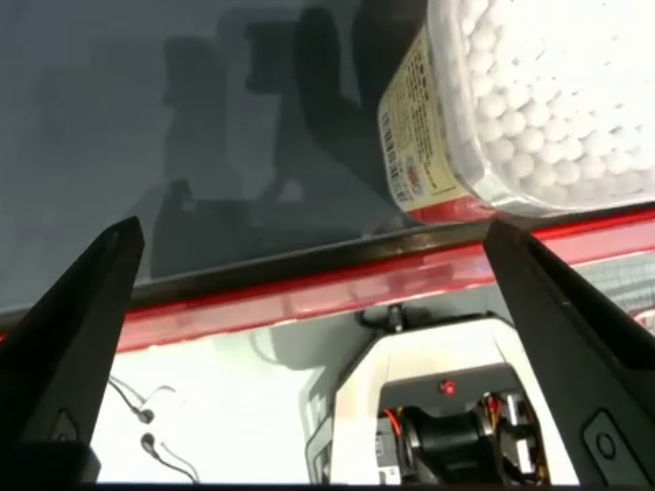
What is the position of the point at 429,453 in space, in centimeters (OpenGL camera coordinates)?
(20.7, -42.6, -92.0)

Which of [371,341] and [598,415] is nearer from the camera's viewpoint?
[598,415]

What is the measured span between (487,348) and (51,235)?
0.875 metres

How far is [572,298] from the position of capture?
0.098 meters

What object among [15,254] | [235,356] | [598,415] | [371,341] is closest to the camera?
[598,415]

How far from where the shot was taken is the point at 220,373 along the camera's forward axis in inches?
42.47

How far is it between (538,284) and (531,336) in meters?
0.013

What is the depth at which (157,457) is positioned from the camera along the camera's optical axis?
107.6 centimetres

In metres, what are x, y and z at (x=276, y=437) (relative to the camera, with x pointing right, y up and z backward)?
(-0.129, -0.489, -1.112)

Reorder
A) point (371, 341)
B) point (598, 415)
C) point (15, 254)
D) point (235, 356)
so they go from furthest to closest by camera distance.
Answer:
point (235, 356)
point (371, 341)
point (15, 254)
point (598, 415)

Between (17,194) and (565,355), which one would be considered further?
(17,194)

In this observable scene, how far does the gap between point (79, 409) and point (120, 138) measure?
106 mm

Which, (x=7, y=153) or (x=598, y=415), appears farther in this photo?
(x=7, y=153)

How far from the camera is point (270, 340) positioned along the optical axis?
1.083 metres

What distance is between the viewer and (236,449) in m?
1.103

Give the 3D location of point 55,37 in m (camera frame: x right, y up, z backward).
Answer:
(-0.101, 0.077, -0.156)

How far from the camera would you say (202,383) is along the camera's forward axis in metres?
1.076

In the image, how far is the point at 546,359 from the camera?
4.02 inches

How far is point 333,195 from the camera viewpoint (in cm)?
16.0

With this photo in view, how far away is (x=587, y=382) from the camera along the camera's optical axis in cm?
8.6

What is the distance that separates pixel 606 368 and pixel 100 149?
0.161 metres

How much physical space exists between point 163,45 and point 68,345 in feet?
0.402
